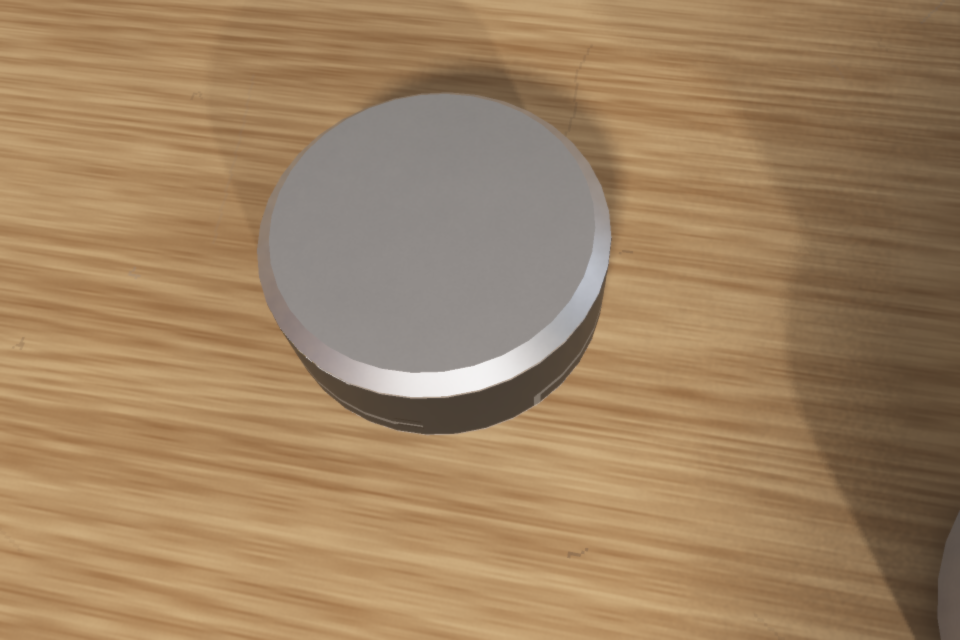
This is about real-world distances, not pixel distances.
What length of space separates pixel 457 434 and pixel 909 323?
12.0 cm

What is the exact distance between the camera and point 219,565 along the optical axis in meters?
0.196

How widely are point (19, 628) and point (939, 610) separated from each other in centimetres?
20.8

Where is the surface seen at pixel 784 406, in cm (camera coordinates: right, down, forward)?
(7.6, 2.2, 20.5)

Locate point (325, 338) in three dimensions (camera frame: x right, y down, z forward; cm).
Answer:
(-3.4, 0.4, 18.1)

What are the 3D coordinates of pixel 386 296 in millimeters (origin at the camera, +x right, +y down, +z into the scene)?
(-21, -5, 185)

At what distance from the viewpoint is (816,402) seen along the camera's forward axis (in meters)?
0.205

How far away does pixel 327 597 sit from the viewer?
191 millimetres

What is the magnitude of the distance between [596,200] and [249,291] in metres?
0.100

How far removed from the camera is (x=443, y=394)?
0.178 metres

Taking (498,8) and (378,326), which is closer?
(378,326)

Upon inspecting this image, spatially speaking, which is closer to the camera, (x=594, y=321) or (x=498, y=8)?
(x=594, y=321)

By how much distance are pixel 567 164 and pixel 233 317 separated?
10.0cm

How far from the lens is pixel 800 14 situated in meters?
0.261

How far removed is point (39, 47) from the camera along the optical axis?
27.4 cm

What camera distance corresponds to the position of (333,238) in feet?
0.632

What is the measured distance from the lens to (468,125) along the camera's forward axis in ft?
0.673

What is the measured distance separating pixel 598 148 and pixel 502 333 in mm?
88

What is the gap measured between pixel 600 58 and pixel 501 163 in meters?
0.080

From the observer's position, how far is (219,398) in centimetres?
21.5

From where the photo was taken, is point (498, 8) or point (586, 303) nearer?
point (586, 303)

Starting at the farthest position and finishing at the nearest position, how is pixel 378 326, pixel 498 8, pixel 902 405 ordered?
pixel 498 8
pixel 902 405
pixel 378 326

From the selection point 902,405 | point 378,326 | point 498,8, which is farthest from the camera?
point 498,8
